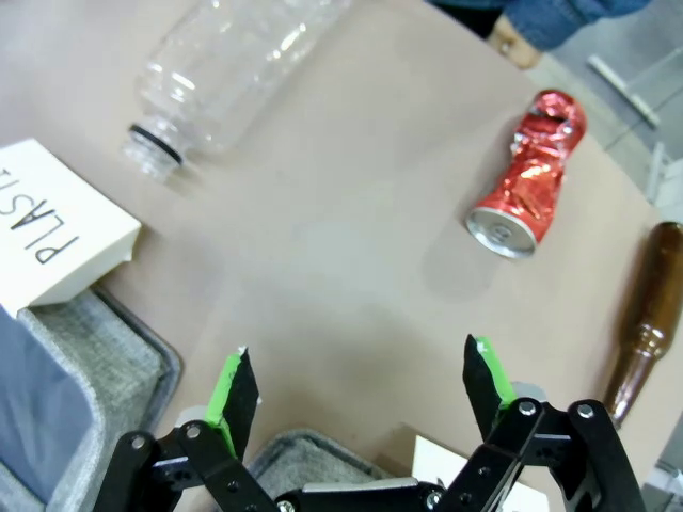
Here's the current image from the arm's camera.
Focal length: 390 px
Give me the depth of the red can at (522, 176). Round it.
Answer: 9 inches, roughly.
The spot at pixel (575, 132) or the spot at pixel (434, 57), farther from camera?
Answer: Probably the spot at pixel (434, 57).
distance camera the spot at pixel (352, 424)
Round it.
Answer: The spot at pixel (352, 424) sits about 10 inches away.
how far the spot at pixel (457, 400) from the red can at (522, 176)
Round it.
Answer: Looks like 6 inches.
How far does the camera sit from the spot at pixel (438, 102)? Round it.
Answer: The depth is 11 inches.
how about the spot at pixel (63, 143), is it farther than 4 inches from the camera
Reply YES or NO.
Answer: YES
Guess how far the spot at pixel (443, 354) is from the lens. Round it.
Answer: Its depth is about 10 inches.
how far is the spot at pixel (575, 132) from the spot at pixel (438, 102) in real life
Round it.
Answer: The distance is about 4 inches.
